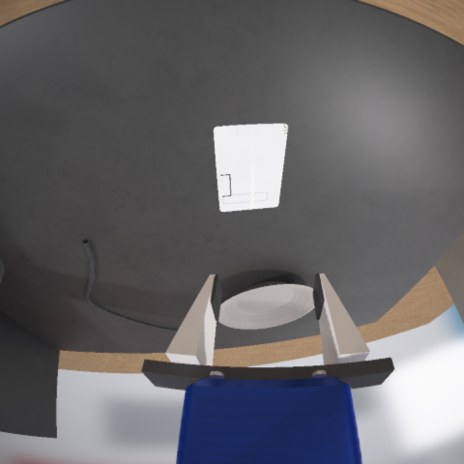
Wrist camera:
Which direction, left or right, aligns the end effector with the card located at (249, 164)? The card located at (249, 164)? left.
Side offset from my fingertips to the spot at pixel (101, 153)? That's 12.4 cm to the left.
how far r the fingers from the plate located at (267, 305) That's about 29.9 cm.
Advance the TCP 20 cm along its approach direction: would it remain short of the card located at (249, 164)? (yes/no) No
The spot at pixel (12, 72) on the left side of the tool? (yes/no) Yes
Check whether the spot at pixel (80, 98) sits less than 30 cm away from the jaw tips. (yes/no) Yes
